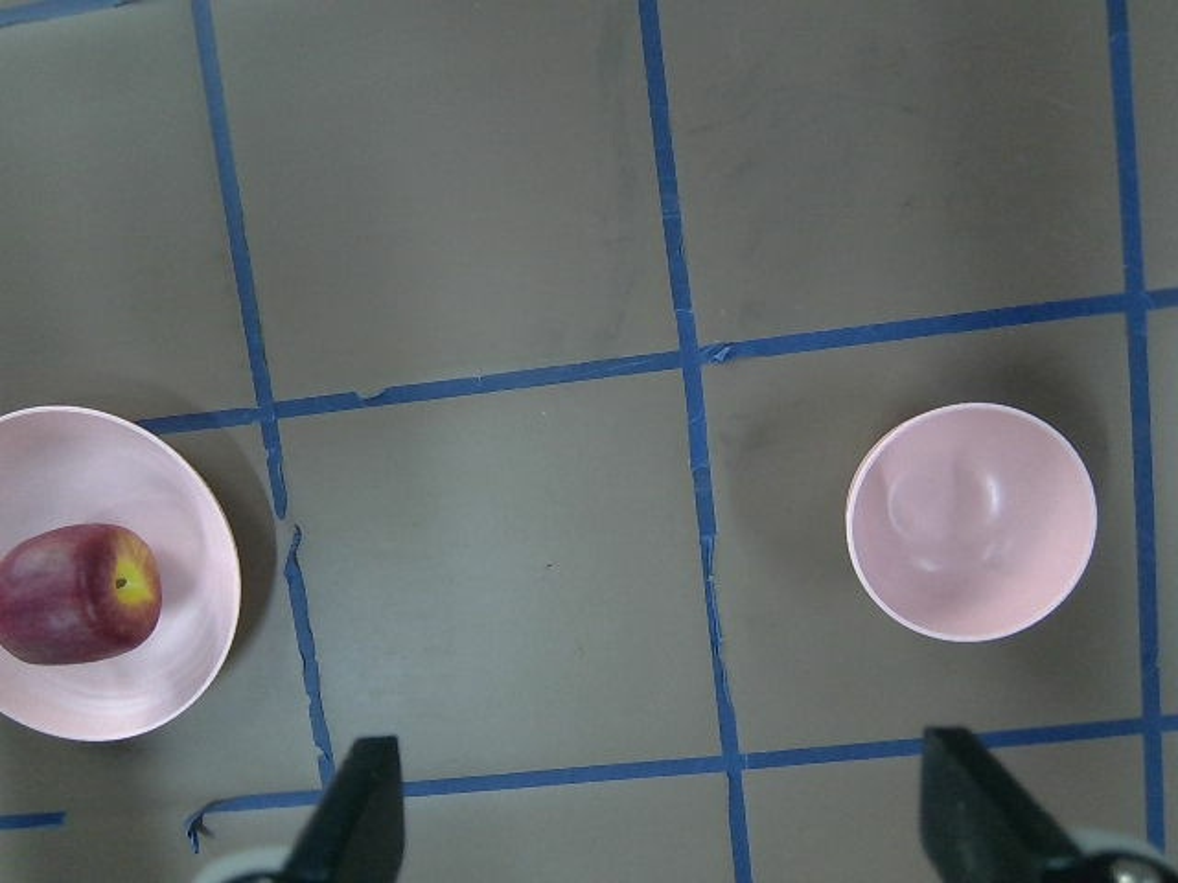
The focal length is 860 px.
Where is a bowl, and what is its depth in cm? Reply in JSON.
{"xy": [970, 521], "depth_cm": 46.5}
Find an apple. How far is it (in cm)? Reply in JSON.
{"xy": [80, 593], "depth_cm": 42.9}
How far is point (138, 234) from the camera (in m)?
0.481
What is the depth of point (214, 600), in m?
0.494
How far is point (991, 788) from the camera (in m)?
0.123
